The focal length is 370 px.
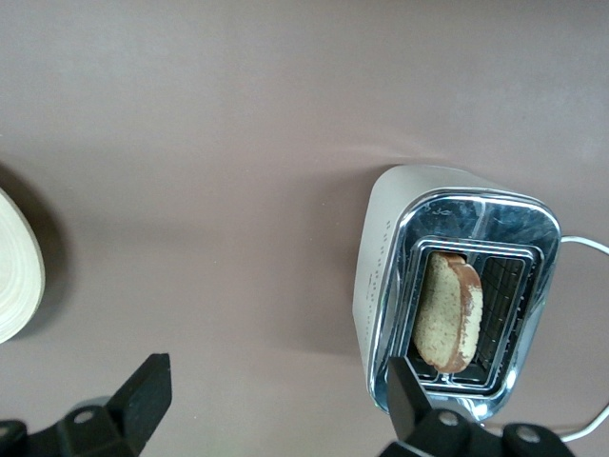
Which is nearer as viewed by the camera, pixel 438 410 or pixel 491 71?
pixel 438 410

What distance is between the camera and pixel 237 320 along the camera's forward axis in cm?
55.3

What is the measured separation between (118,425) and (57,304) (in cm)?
54.6

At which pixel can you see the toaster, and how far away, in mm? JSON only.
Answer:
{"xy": [381, 286], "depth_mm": 347}

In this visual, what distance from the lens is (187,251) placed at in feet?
1.71

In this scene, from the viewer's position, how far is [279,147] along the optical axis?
47.5 cm

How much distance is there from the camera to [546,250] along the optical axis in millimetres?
324

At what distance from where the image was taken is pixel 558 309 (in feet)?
1.77

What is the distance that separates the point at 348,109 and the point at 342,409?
1.537 feet

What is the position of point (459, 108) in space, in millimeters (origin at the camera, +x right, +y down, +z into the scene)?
(190, -152, 457)

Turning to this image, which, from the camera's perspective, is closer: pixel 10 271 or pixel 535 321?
pixel 535 321

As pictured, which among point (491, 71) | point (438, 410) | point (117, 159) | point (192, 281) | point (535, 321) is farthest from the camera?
point (192, 281)

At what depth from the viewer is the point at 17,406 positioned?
0.61 meters

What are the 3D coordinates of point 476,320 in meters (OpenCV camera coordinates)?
(0.138, 0.073, 0.297)

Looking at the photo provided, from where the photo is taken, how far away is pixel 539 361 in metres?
0.57

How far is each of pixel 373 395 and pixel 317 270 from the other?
19.3cm

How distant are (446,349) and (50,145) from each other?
0.53 meters

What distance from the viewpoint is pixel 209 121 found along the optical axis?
46.7cm
